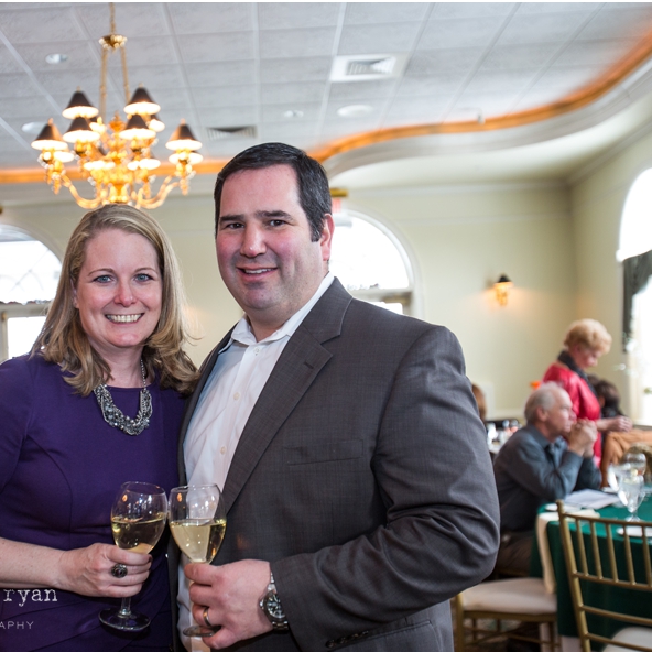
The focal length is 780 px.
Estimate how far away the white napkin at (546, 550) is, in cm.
358.2
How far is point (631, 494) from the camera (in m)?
3.365
